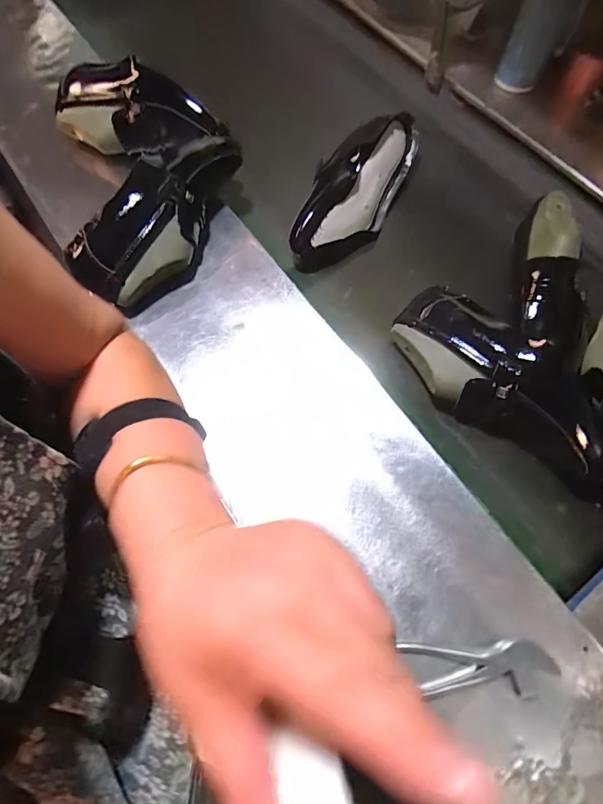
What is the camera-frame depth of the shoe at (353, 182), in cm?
63.9
